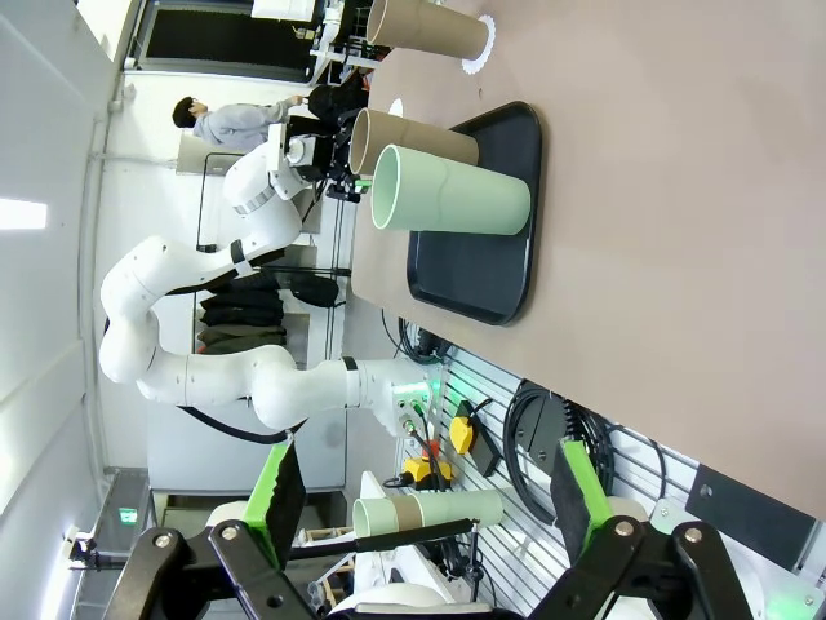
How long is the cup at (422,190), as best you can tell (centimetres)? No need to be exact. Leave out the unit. 17
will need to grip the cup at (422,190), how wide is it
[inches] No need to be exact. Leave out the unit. 3
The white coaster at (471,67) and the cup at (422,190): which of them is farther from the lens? white coaster
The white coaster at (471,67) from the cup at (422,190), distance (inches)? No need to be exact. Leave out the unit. 13
